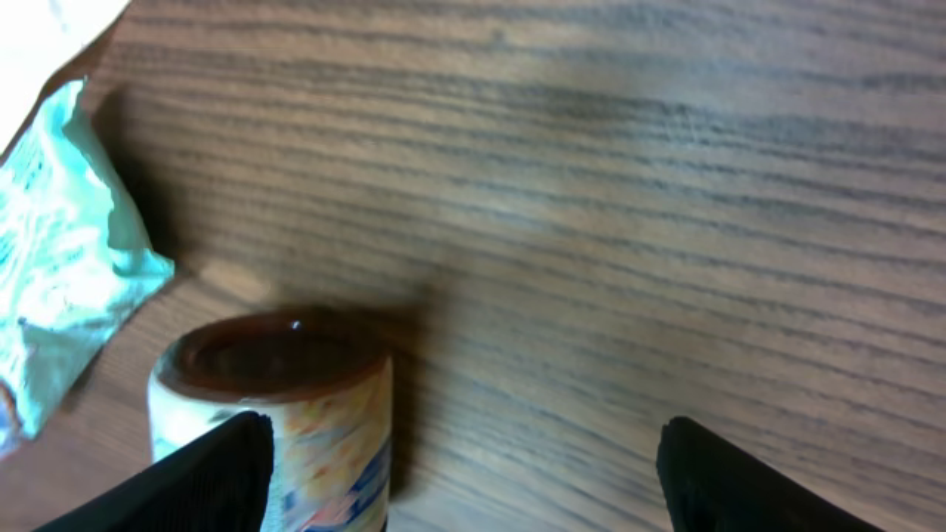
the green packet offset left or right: Left: 121 millimeters.
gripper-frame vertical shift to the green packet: Up: 7 millimeters.
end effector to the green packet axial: 62 millimeters.
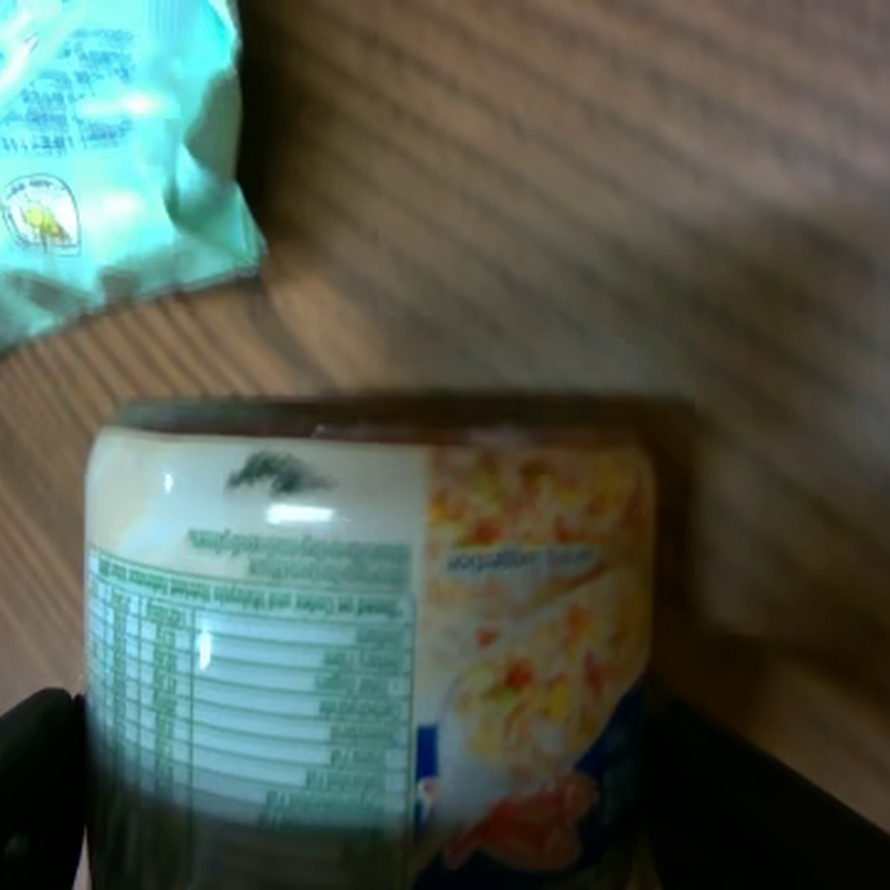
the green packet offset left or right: Left: 48 millimeters.
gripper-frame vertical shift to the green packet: Up: 64 millimeters.
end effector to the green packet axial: 50 millimeters.
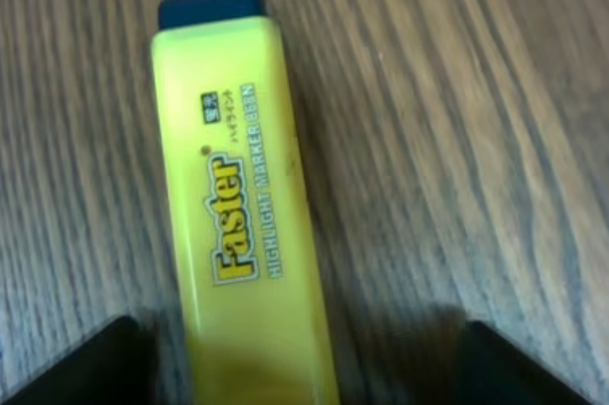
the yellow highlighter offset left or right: Left: 11 millimeters.
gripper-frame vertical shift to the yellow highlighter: Up: 24 millimeters.
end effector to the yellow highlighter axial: 6 millimeters.
